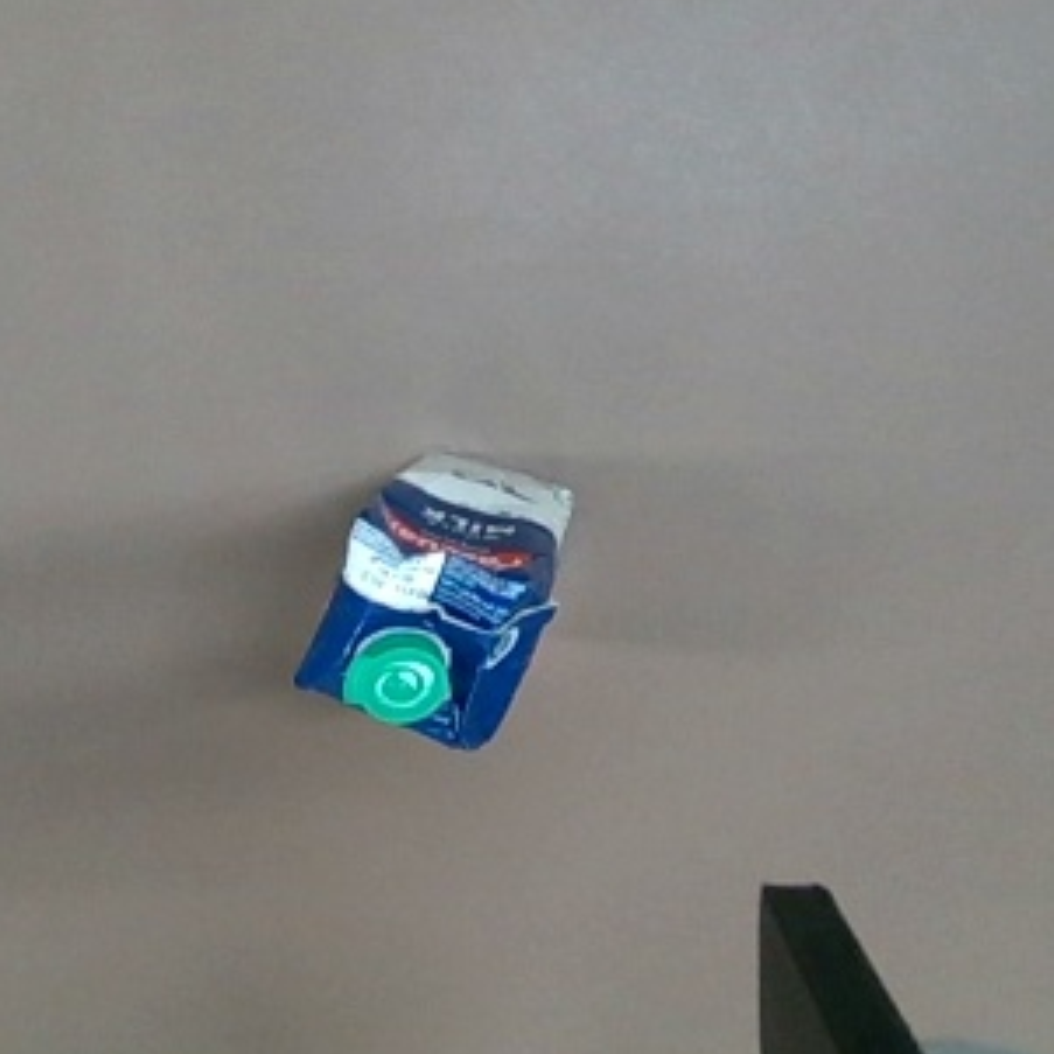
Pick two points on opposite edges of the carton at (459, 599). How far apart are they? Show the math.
Real size ≈ 7.3 cm
Edges: (343, 556), (540, 629)
Apparent size = sqrt((540 - 343)^2 + (629 - 556)^2) = 210 px
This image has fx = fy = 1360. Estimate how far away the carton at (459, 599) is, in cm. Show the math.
Depth = focal length * real size / apparent size = 1360 * 7.3 / 210 = 47.3 cm
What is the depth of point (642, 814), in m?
0.66
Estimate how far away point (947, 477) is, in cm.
63.6
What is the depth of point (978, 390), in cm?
63.1
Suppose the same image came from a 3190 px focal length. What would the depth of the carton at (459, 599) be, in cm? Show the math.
Depth = focal length * real size / apparent size = 3190 * 7.3 / 210 = 110.9 cm
